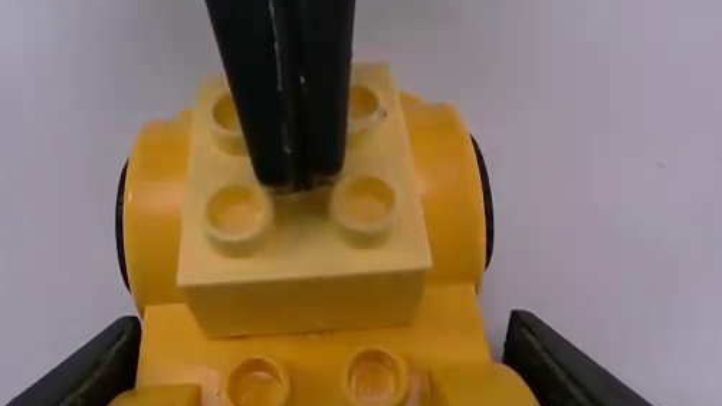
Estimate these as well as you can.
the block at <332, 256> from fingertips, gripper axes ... 0.0 cm to the right, then 2.9 cm up, then 1.3 cm back.
